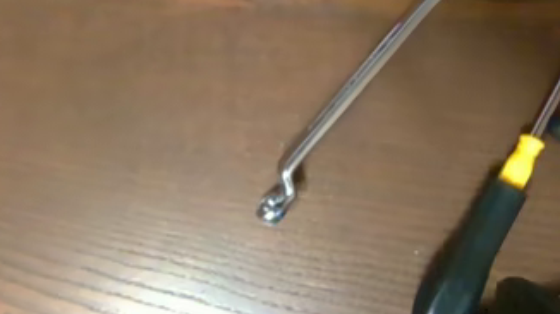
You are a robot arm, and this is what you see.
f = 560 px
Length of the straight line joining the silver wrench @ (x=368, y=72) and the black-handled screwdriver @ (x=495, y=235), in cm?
9.2

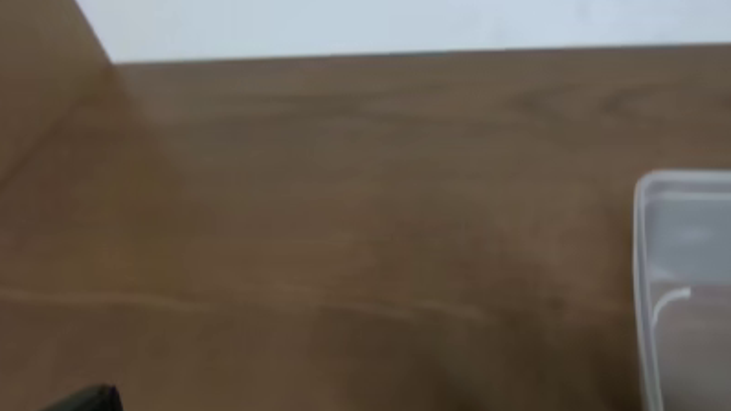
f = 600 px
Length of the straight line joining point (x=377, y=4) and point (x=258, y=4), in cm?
13.5

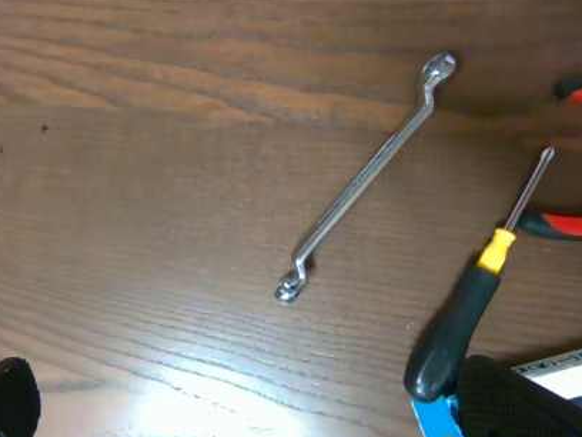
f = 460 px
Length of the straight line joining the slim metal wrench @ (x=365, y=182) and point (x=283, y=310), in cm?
8.9

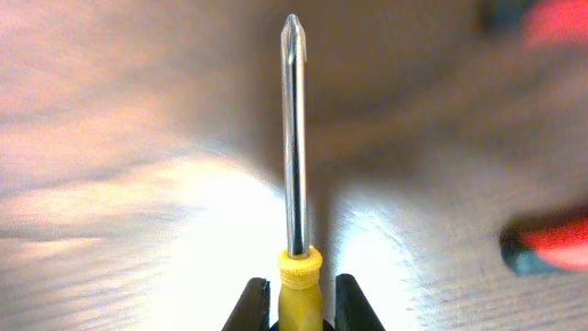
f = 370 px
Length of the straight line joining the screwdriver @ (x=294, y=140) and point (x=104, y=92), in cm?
6.8

